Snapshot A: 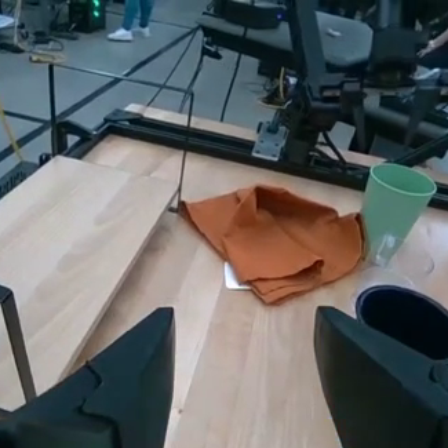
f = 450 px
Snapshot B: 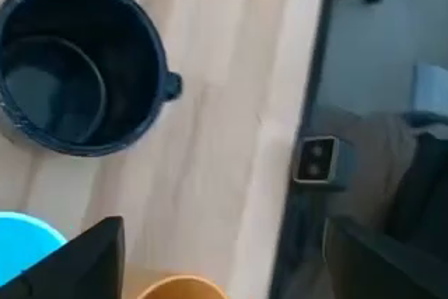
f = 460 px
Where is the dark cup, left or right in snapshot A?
right

